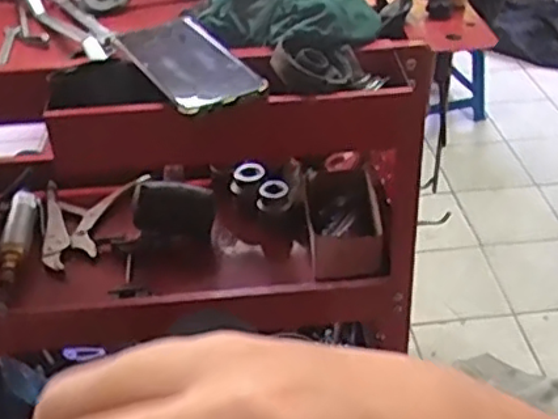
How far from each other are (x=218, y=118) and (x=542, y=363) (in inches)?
35.23

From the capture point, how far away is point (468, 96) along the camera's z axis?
68.19 inches

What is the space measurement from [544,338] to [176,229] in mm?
711

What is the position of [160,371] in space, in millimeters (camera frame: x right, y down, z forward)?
(-31, 42, 192)

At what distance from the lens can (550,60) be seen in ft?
6.283

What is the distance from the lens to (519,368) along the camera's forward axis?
1.220 m

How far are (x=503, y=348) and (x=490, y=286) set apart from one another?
13.1 cm

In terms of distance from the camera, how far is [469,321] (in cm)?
129.1

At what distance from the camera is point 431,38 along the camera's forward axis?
678 millimetres

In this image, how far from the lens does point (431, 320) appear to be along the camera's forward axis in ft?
4.267

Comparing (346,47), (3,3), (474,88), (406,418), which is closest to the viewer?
(406,418)

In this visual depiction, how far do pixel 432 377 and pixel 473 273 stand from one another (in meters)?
1.193

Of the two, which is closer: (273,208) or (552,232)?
(273,208)

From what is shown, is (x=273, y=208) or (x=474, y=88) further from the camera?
(x=474, y=88)

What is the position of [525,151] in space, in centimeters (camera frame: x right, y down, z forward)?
(60.2, -14.2, 175.3)

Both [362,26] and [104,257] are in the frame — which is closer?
[362,26]

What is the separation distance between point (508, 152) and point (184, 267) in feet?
3.395

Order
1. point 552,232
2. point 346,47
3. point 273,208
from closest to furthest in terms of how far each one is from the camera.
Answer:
point 346,47 < point 273,208 < point 552,232

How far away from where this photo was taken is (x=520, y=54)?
6.331ft

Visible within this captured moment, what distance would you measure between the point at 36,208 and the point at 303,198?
36.2 cm

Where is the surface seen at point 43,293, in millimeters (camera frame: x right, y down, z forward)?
(-293, 105, 916)

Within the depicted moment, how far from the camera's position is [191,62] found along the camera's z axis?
607 mm

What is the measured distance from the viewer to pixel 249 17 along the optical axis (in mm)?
659
